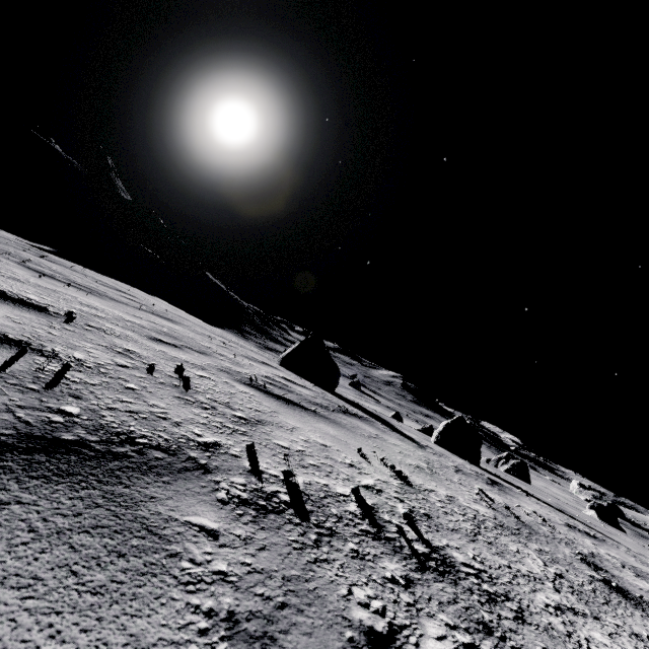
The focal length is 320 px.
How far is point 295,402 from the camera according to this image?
359 centimetres

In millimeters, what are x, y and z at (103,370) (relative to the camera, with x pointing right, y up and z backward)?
(-1199, -251, -1764)

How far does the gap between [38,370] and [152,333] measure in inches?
95.7

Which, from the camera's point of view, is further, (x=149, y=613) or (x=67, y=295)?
(x=67, y=295)

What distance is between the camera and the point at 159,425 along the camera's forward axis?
1404mm

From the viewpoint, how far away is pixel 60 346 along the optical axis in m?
1.84

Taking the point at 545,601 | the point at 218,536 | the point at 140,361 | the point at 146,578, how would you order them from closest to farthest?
the point at 146,578 < the point at 218,536 < the point at 545,601 < the point at 140,361

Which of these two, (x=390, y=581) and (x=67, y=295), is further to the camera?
(x=67, y=295)

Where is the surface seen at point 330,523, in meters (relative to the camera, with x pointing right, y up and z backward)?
(0.02, -0.75, -1.22)

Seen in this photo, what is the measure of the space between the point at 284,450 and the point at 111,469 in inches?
36.9

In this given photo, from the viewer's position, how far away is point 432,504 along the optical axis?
2020mm

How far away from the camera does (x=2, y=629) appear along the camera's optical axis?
490 millimetres

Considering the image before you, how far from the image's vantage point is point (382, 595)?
95 centimetres

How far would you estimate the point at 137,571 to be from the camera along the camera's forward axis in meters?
0.68

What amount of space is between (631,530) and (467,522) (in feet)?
129

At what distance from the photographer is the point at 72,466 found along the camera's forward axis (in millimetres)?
908

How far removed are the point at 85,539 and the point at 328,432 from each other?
217 centimetres

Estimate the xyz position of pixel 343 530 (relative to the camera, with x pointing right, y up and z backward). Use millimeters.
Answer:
(70, -769, -1210)

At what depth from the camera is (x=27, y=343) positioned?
65.8 inches

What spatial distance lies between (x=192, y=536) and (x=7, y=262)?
18.0 ft

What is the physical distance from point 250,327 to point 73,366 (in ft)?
162

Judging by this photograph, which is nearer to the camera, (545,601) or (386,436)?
(545,601)

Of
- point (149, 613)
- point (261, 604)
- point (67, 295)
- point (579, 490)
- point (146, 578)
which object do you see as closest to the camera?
point (149, 613)
